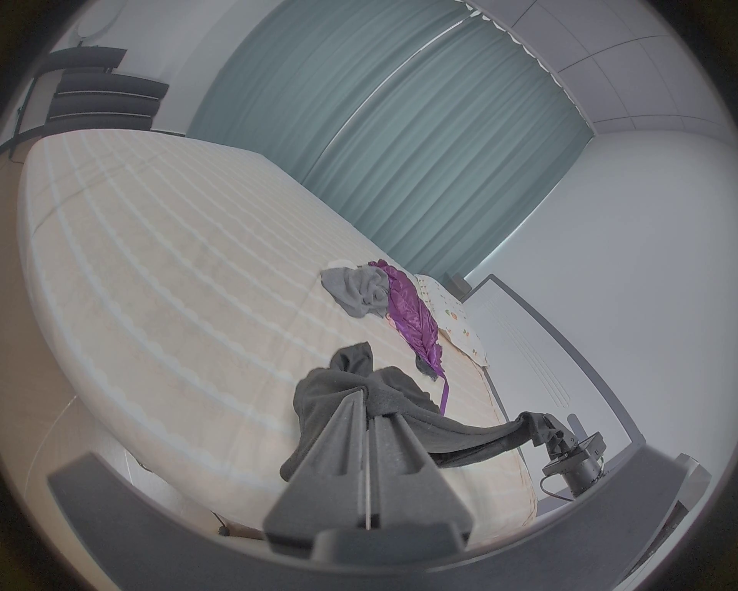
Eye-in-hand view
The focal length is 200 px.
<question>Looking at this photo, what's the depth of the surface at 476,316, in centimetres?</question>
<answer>130.8</answer>
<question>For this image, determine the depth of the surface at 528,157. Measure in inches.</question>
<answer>48.5</answer>
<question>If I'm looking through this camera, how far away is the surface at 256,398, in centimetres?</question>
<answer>22.9</answer>
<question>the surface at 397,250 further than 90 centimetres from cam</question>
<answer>yes</answer>
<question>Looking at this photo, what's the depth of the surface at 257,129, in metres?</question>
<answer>1.321</answer>
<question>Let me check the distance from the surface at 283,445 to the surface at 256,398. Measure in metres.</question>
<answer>0.071</answer>
